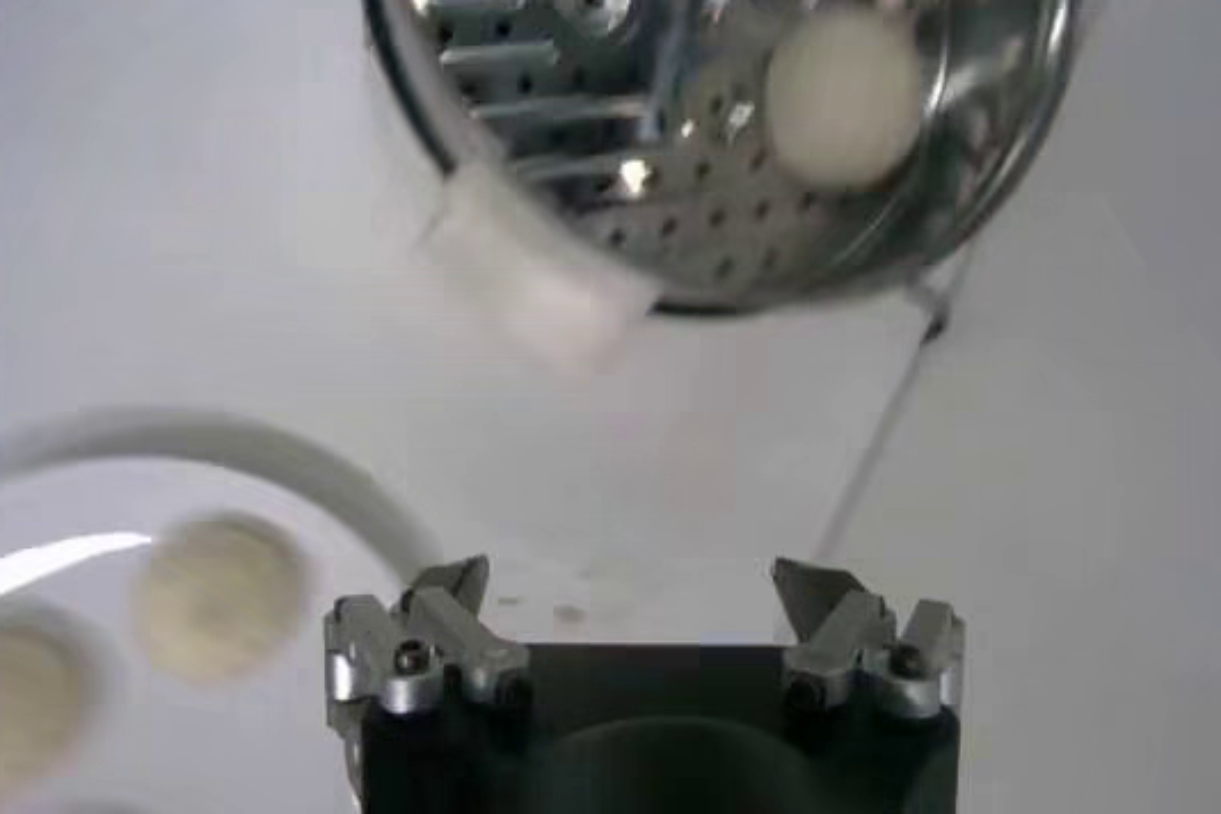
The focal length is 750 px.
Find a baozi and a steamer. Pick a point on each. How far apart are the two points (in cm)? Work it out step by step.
Baozi: pixel (842, 90), depth ~ 31.8 cm
Steamer: pixel (547, 65), depth ~ 31.6 cm
Offset across the image ~ 12.6 cm
Depth offset = 31.8 - 31.6 = 0.2 cm
Straight-line distance = sqrt(offset across the image**2 + depth offset**2) = sqrt(12.6**2 + 0.2**2) = 12.6 cm
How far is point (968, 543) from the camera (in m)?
0.574
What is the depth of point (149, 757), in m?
0.410
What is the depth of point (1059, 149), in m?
0.573
